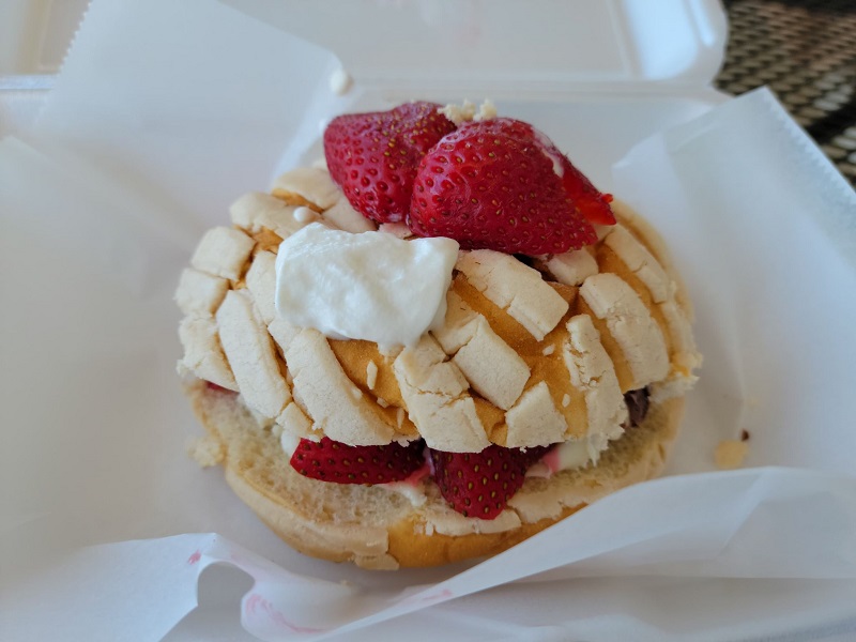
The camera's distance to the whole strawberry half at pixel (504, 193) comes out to 20 cm.
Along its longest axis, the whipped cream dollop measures 4 cm.
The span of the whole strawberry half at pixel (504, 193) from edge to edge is 3 cm.
